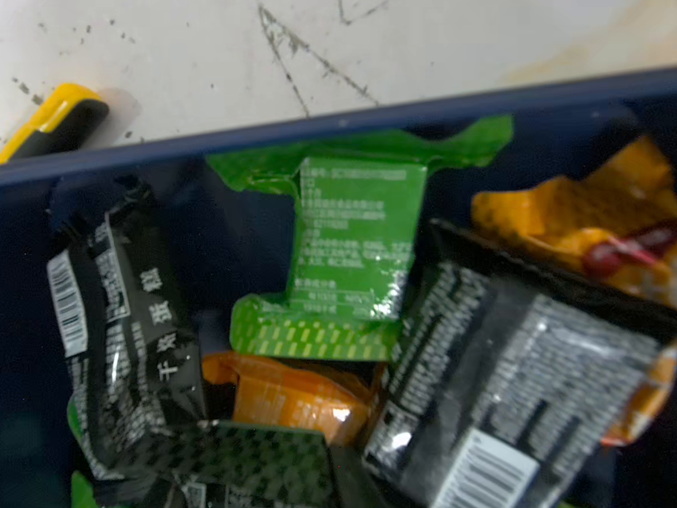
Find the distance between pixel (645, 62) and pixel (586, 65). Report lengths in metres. Just about 0.014 metres.
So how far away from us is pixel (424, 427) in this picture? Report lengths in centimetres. Depth: 10.6 centimetres.
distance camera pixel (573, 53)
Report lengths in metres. Looks like 0.119 metres.
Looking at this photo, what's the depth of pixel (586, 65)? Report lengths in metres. That's 0.119 metres.
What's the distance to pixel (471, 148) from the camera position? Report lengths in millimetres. That's 96 millimetres.
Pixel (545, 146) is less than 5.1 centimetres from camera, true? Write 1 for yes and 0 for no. 0
